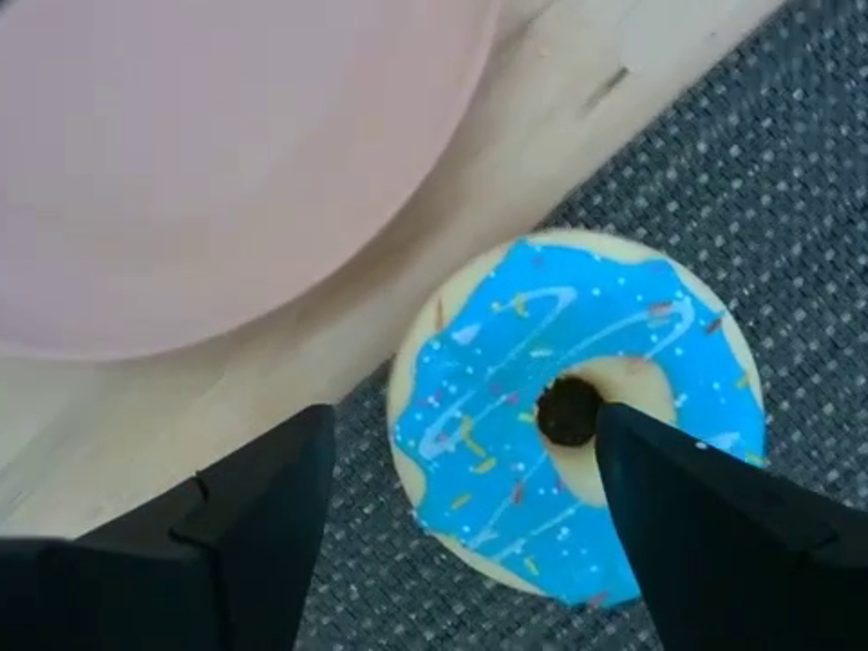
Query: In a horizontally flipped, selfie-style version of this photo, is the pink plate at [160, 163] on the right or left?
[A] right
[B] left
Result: [A] right
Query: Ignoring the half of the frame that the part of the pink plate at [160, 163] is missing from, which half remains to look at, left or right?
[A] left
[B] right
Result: [A] left
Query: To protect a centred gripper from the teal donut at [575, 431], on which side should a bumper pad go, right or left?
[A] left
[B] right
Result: [B] right
